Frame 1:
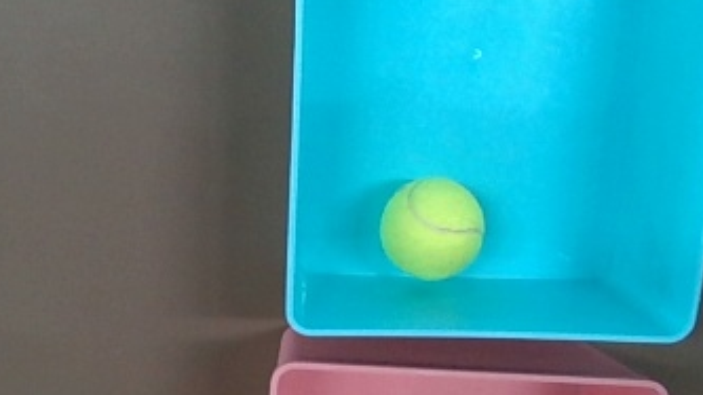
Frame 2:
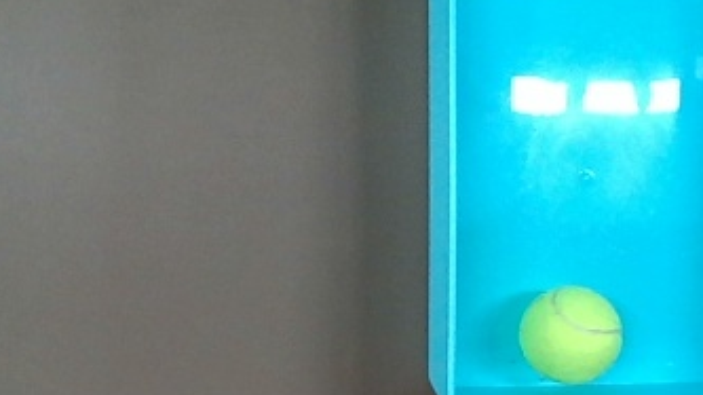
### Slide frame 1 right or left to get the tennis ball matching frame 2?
right

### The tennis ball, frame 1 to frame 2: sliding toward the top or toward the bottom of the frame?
toward the bottom

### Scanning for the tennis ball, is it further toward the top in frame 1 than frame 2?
yes

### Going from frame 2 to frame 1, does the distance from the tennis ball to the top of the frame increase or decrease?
decrease

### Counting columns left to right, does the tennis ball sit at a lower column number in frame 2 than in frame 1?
no

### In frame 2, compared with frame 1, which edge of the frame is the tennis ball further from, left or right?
left

